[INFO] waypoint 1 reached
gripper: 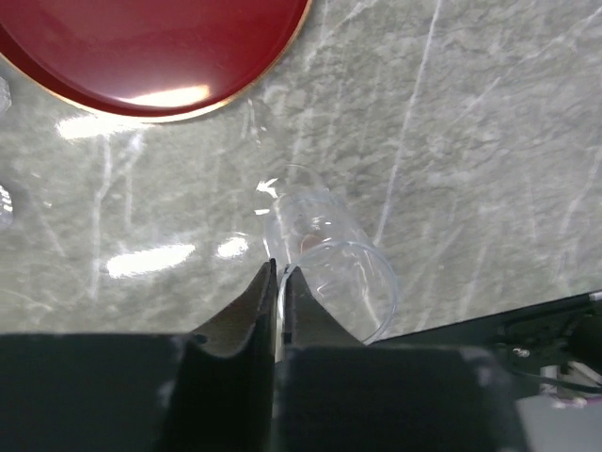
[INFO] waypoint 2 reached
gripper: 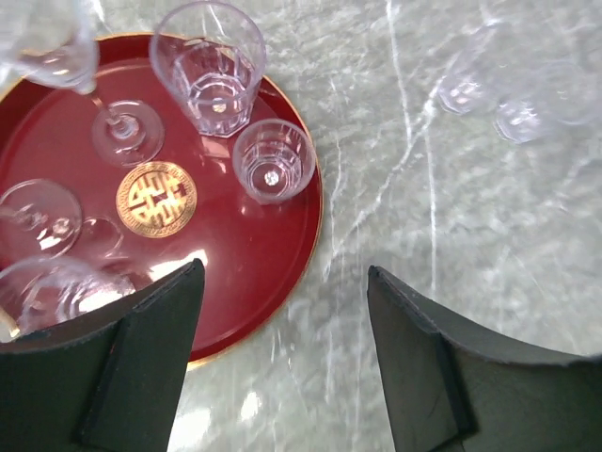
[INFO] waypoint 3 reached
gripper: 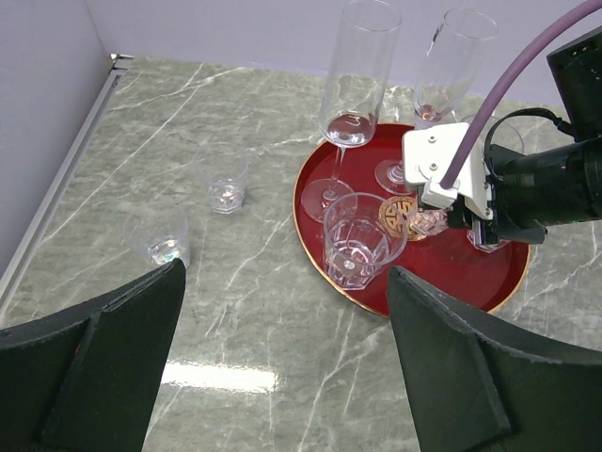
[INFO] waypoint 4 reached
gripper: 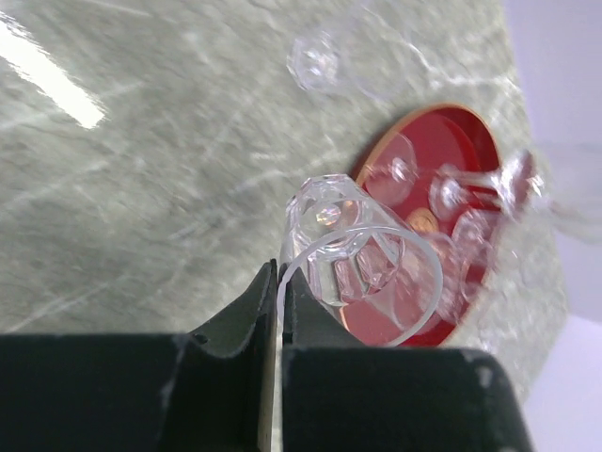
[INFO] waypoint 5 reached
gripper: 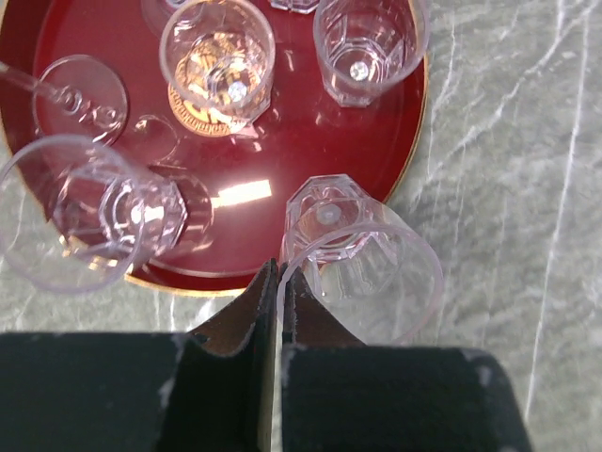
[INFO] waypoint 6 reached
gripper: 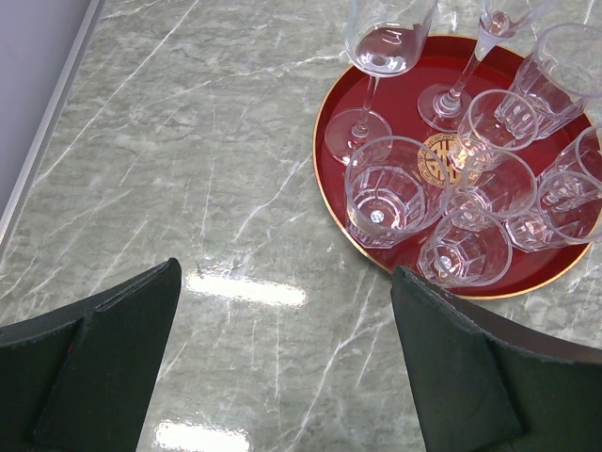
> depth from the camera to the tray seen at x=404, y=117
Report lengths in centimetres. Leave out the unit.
41.4
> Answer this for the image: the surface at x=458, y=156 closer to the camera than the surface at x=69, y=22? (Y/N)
Y
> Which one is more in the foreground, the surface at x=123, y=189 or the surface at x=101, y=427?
surface at x=101, y=427
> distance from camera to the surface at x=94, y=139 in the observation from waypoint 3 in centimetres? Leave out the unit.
51.3
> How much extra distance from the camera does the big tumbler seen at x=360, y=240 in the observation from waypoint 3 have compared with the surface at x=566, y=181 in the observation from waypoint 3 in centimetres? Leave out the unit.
19.7
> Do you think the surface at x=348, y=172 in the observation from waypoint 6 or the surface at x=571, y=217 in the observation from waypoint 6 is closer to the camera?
surface at x=348, y=172 in the observation from waypoint 6
